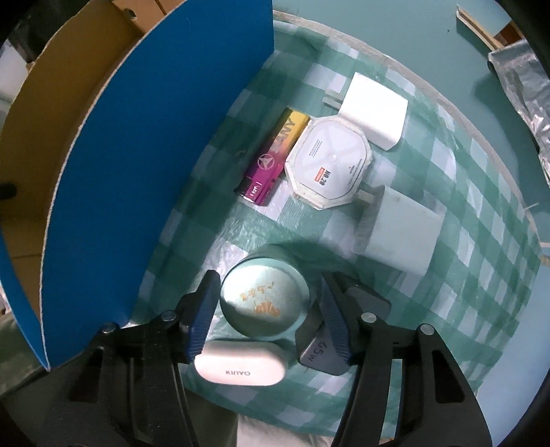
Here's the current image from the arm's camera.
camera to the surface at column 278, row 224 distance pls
6.1in

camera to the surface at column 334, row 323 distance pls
3.3in

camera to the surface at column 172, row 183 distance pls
5.6in

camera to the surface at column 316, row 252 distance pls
6.0in

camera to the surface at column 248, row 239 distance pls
6.2in

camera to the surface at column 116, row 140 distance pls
2.8in

